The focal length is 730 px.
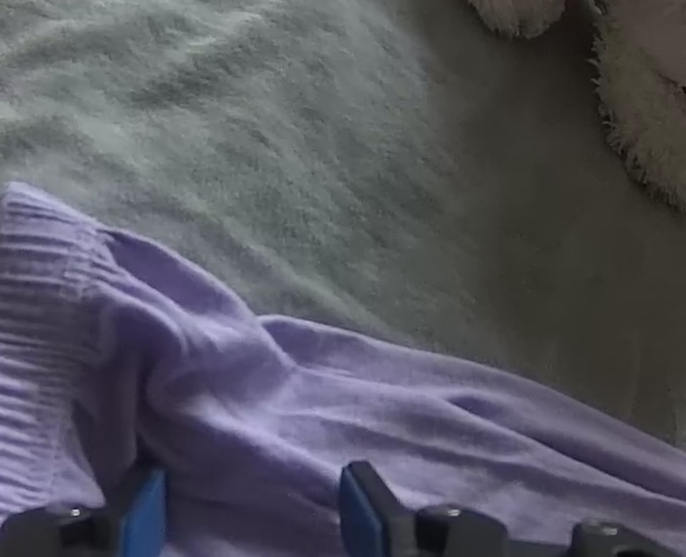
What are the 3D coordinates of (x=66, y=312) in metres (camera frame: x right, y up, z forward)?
(-0.057, -0.007, 0.144)

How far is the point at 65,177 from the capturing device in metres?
0.185

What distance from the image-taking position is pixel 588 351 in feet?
0.835

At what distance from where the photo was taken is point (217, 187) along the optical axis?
0.207 meters

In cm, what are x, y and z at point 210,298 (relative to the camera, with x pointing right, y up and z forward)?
(-3.0, -0.5, 16.3)

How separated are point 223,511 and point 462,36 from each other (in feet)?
0.746

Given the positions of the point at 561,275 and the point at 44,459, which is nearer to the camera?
the point at 44,459

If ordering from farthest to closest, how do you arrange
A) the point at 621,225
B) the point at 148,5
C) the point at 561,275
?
the point at 621,225 → the point at 561,275 → the point at 148,5

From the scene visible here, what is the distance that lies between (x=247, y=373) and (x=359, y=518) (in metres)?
0.050

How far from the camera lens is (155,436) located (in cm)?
15.4

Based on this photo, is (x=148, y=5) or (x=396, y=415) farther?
(x=148, y=5)

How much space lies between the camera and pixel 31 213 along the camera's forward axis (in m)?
0.145

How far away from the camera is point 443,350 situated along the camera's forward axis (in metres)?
0.223

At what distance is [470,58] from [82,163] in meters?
0.177

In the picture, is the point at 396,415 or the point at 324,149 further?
the point at 324,149

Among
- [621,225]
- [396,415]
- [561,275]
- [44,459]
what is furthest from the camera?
[621,225]

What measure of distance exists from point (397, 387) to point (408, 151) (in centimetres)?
9.2

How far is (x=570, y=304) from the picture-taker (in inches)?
10.26

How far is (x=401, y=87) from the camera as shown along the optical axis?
267 mm

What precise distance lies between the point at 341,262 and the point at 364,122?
59 mm

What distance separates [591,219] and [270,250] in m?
0.150

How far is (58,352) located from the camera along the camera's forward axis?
0.144m

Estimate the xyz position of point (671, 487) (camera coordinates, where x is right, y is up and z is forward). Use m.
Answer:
(0.122, -0.074, 0.240)
